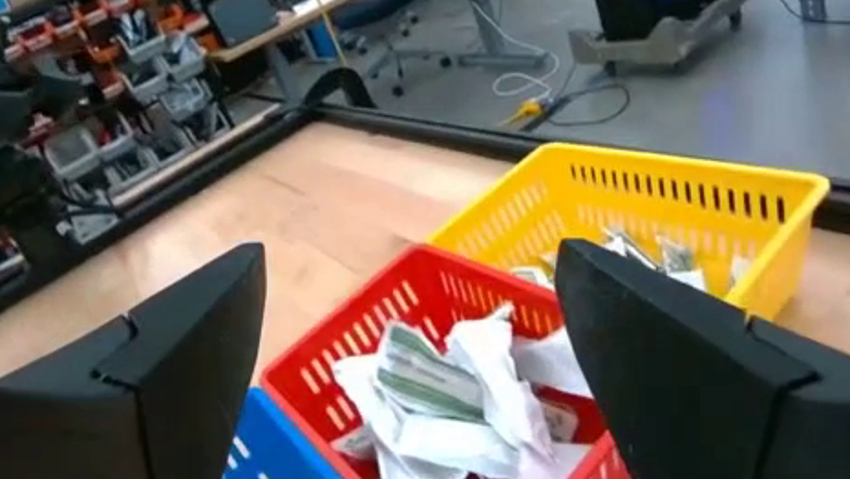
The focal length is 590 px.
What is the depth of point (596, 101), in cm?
248.9
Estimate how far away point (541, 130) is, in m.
2.48
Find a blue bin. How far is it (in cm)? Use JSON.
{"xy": [273, 454], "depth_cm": 26.7}
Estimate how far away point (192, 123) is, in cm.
242.3
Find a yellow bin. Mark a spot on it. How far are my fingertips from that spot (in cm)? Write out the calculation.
Where the fingertips would meet: pixel (408, 265), depth ≈ 10.9 cm
Yellow bin: pixel (733, 211), depth ≈ 28.1 cm
Ahead = object depth - fingertip depth = 28.1 - 10.9 = 17.2 cm
Right of the fingertips ≈ 17.3 cm
Down from the fingertips ≈ 0.4 cm
Total distance = √(ahead² + right² + down²) = √(17.2² + 17.3² + 0.4²) = 24.4 cm
